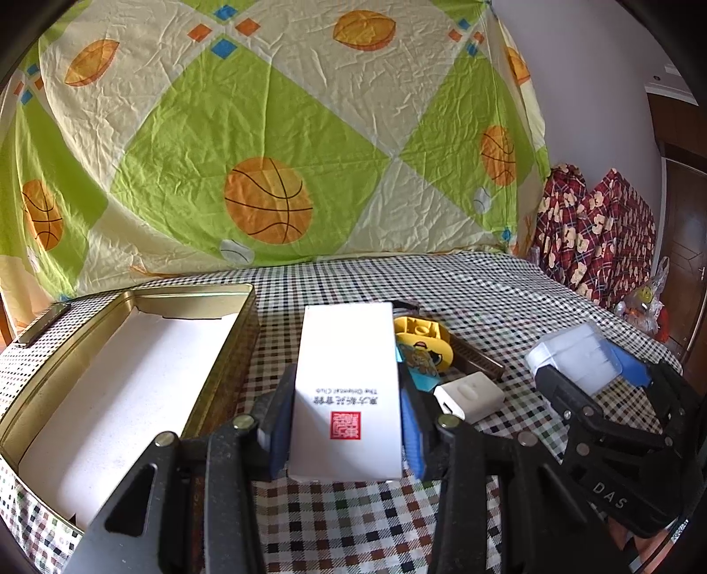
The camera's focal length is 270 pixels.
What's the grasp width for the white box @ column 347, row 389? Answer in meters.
~0.039 meters
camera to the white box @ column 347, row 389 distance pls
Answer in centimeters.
~9.7 centimeters
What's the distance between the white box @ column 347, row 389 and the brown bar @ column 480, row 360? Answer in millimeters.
~185 millimeters
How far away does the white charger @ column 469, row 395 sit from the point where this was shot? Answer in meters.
~0.177 meters
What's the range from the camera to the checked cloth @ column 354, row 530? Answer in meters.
~0.108 meters
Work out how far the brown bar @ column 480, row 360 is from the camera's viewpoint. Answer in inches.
~9.1 inches
